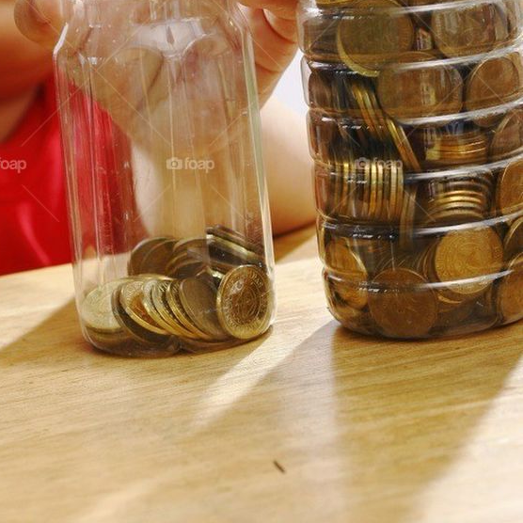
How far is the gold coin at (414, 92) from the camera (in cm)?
66.7
